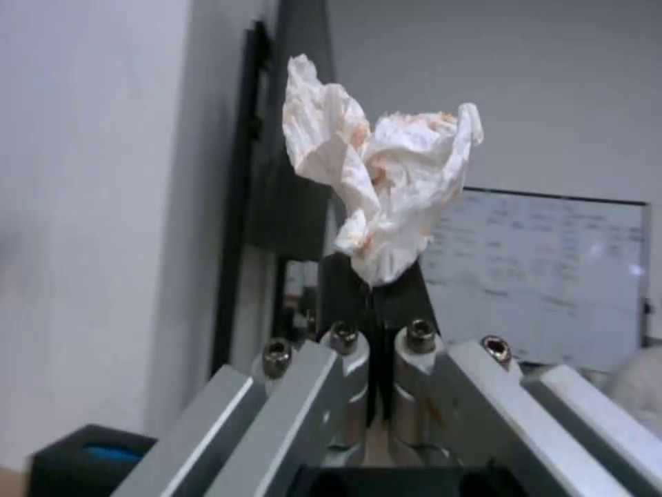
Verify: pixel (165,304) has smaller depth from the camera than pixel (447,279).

yes

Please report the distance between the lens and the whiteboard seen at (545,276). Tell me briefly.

The whiteboard seen at (545,276) sits about 8.5 feet away.

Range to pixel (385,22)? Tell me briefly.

Depth: 9.7 feet.

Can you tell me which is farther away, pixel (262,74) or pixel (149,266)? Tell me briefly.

Pixel (262,74) is farther.

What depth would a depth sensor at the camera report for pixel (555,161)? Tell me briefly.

The depth is 8.9 feet.

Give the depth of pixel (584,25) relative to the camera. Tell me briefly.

9.0 feet from the camera.

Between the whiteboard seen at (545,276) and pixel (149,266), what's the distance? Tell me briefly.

Approximately 9.1 feet.

